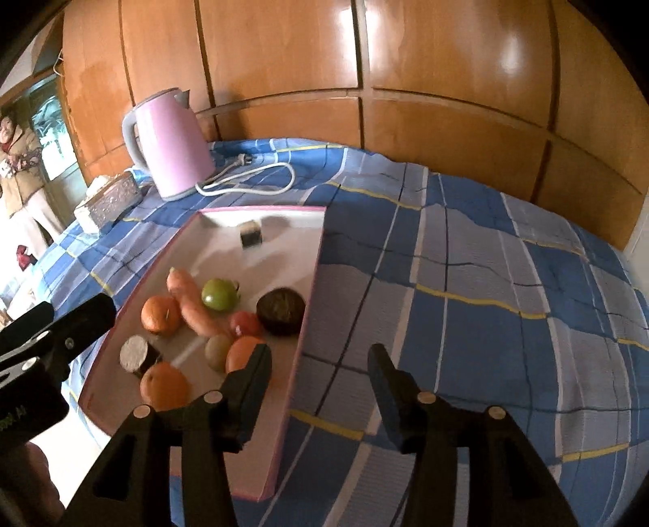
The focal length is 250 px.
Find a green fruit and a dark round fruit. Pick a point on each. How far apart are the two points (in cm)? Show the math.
Green fruit: pixel (219, 295), depth ~ 20.9 cm
Dark round fruit: pixel (281, 311), depth ~ 19.6 cm
Gap across the image ~ 5.9 cm
Depth gap = 20.9 - 19.6 = 1.3 cm
Distance = sqrt(gap across the image**2 + depth gap**2) = sqrt(5.9**2 + 1.3**2) = 6.0 cm
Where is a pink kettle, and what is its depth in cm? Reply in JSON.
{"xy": [170, 144], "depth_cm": 37.3}
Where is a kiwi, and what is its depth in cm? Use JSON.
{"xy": [217, 352], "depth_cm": 17.4}
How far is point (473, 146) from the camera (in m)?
0.360
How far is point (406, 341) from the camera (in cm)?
19.7
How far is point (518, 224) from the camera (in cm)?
30.6
